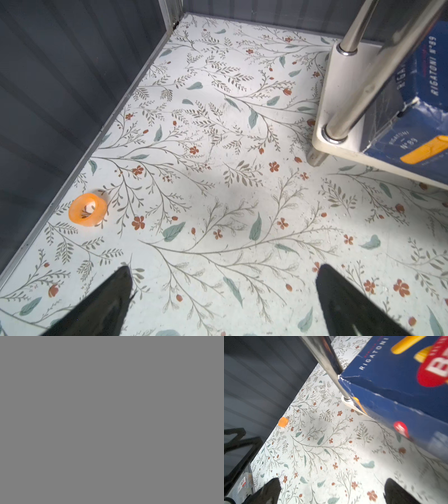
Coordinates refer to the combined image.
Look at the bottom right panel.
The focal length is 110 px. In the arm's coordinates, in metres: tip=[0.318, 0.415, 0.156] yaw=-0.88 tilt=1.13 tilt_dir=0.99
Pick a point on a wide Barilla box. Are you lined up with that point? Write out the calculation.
Wide Barilla box: at (399, 371)
Going straight down, the gripper lands at: (371, 490)
Error right in the picture: about 0.083 m
Error up in the picture: about 0.092 m
Picture right, in the arm's axes = (cos(yaw), sin(yaw)) = (cos(-0.88), sin(-0.88)) = (0.637, -0.771)
Picture up, in the arm's axes = (-sin(yaw), cos(yaw)) = (0.771, 0.637)
Move = error right * picture right + error up * picture up = 0.083 * (0.637, -0.771) + 0.092 * (0.771, 0.637) = (0.124, -0.005) m
Goal = tip + move = (0.318, 0.415) + (0.124, -0.005) = (0.442, 0.410) m
Length of the move = sqrt(0.124^2 + (-0.005)^2) = 0.124 m
Lined up (within 0.02 m)? 0.124 >= 0.02, so no
